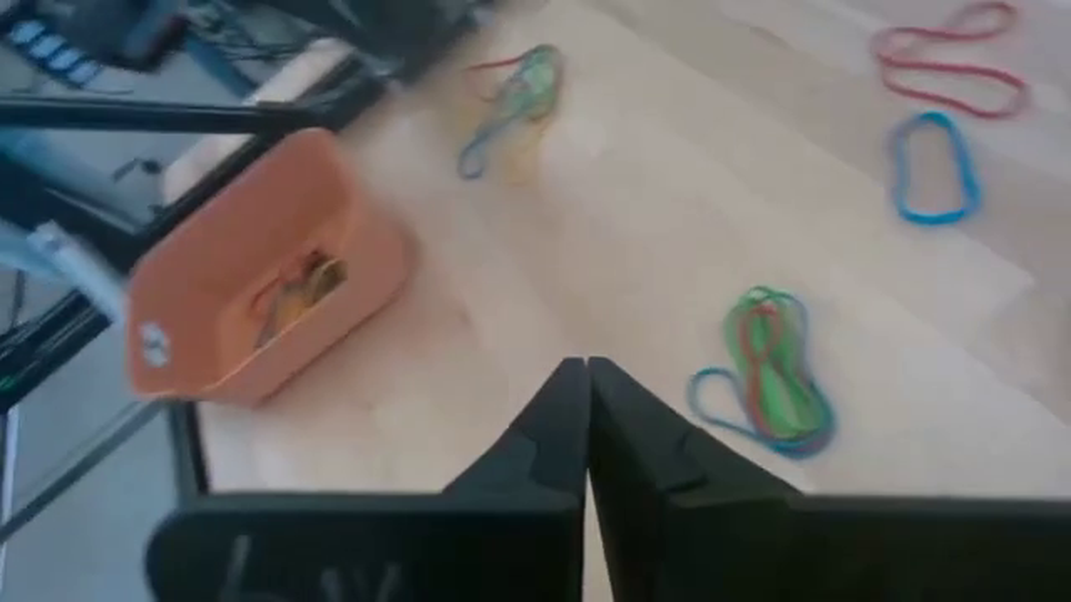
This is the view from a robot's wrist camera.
Is the shallow orange plastic bin's width under 19 inches?
(1) No
(2) Yes
2
What's the z-distance of the shallow orange plastic bin from the camera?
(1) 17.9 inches
(2) 34.8 inches
1
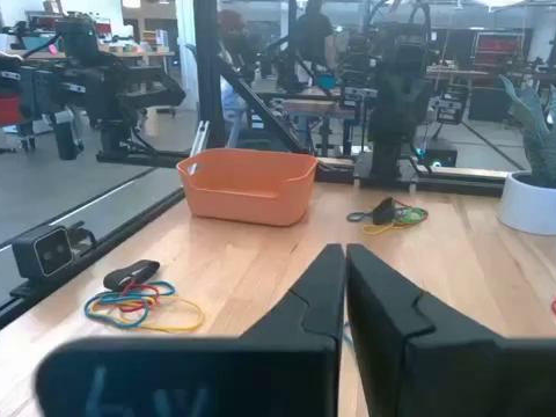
What's the z-distance of the shallow orange plastic bin from the camera?
(1) 21.6 inches
(2) 5.5 inches
(3) 10.9 inches
(4) 42.7 inches
1
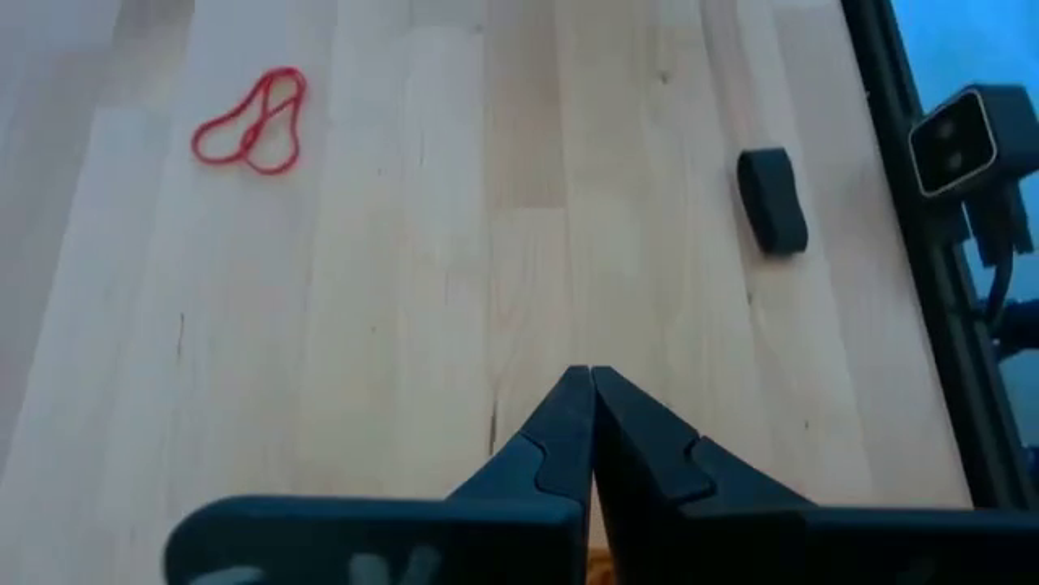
What's the z-distance of the small black block from the camera?
(1) 11.0 inches
(2) 19.1 inches
1
